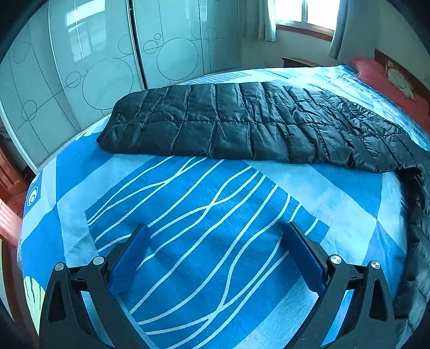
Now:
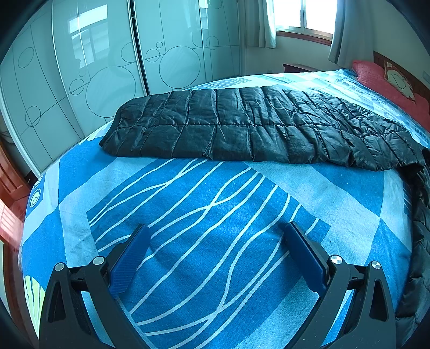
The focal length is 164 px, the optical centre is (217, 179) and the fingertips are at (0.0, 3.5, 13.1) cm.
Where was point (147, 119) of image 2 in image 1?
[145, 115]
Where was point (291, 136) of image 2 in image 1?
[292, 135]
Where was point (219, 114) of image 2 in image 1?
[219, 110]
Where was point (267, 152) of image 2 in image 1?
[268, 151]
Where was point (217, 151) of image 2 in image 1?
[217, 149]
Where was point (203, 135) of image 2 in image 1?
[203, 132]
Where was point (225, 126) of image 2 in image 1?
[225, 123]
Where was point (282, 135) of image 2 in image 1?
[283, 134]
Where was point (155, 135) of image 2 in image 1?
[154, 131]
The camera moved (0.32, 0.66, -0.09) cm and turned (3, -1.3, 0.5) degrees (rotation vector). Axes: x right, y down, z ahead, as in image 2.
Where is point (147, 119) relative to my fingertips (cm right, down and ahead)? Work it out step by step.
Match in image 1: (145, 115)
Lens distortion: too large to triangulate
Depth by eye ≈ 19.6 cm
Right of the camera ≈ -9.4 cm
Down from the camera ≈ -8.0 cm
From the fingertips = (right, down, depth) − fingertips = (-9.4, -8.0, 19.6) − (0.0, 3.5, 13.1) = (-9.4, -11.5, 6.5) cm
Is that point where the fingertips would close? no
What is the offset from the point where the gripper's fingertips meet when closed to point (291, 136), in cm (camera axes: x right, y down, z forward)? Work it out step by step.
Match in image 1: (292, 135)
Lens distortion: too large to triangulate
Depth by eye ≈ 15.8 cm
Right of the camera ≈ 7.9 cm
Down from the camera ≈ -4.6 cm
From the fingertips = (right, down, depth) − fingertips = (7.9, -4.6, 15.8) − (0.0, 3.5, 13.1) = (7.9, -8.1, 2.7) cm
Is that point where the fingertips would close? no
